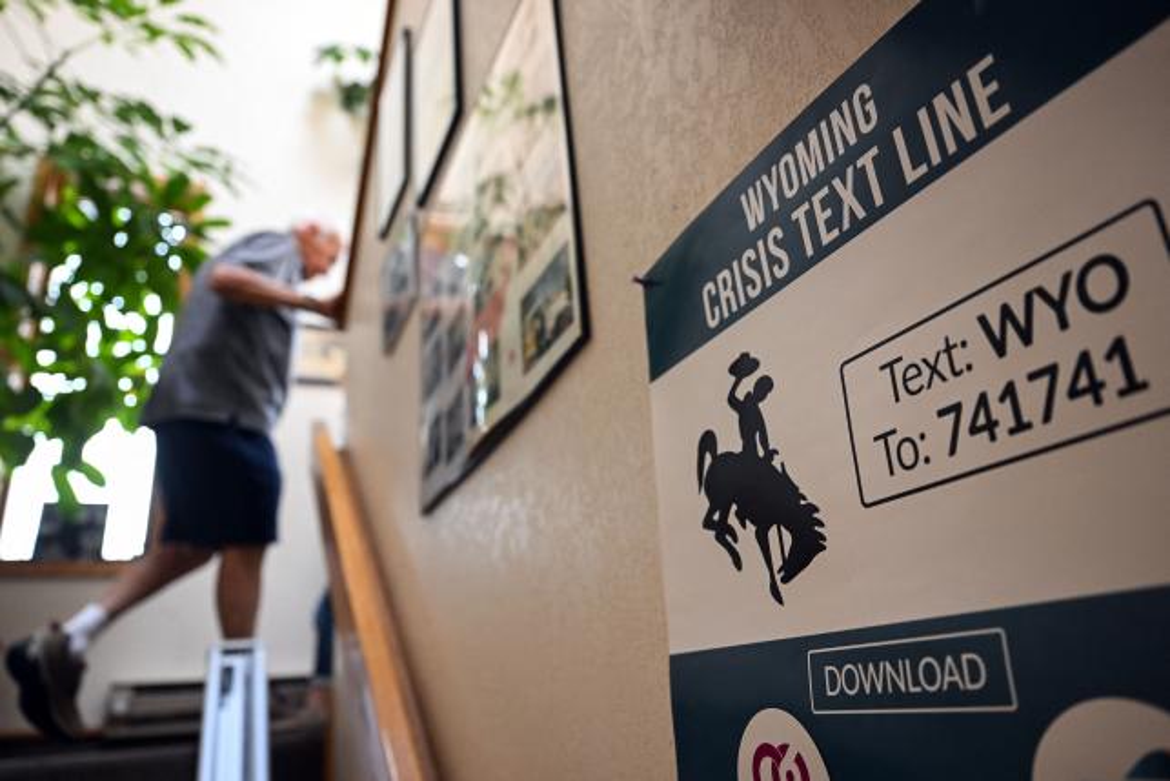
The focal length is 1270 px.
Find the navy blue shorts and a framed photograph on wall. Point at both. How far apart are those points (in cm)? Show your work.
Navy blue shorts: at (217, 483), depth ~ 377.1 cm
Framed photograph on wall: at (393, 131), depth ~ 379.3 cm
Difference in the image plane ~ 117.0 cm
Depth difference = 379.3 - 377.1 = 2.2 cm
Total distance = sqrt(difference in the image plane**2 + depth difference**2) = sqrt(117.0**2 + 2.2**2) = 117.0 cm
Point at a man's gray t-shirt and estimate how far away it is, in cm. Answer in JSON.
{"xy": [231, 344], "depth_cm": 389.7}
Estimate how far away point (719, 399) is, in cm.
197.7
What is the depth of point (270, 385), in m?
3.971
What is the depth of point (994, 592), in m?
1.673
